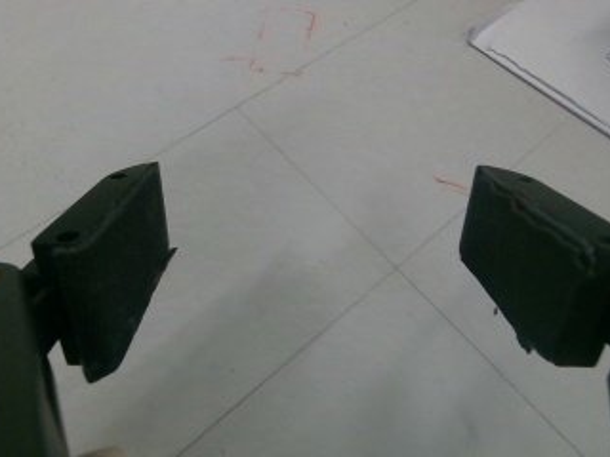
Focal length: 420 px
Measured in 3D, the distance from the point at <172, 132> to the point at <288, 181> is 2.1 inches.
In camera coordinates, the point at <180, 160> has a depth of 6.3 inches.
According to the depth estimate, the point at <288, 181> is 6.2 inches from the camera.
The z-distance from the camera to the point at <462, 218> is 6.1 inches.
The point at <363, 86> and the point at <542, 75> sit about 3.1 inches from each other.
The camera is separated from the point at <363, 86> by 7.1 inches.
